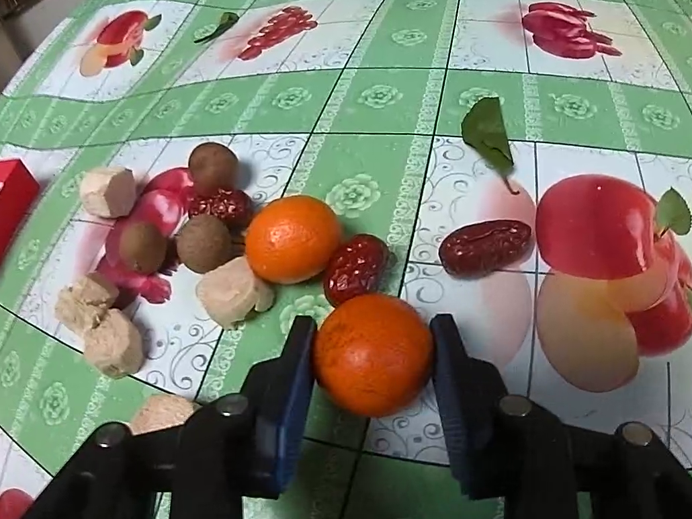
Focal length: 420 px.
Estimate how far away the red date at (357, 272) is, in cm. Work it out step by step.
True span: about 1.7 cm
Edges: (330, 260), (380, 283)
Span in the image = sqrt((380 - 330)^2 + (283 - 260)^2) = 55 px
Distance from the camera = focal length * true span / span in the image = 420 * 1.7 / 55 = 13.0 cm
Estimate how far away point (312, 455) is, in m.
0.109
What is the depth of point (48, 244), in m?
0.192
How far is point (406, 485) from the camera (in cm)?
10.0
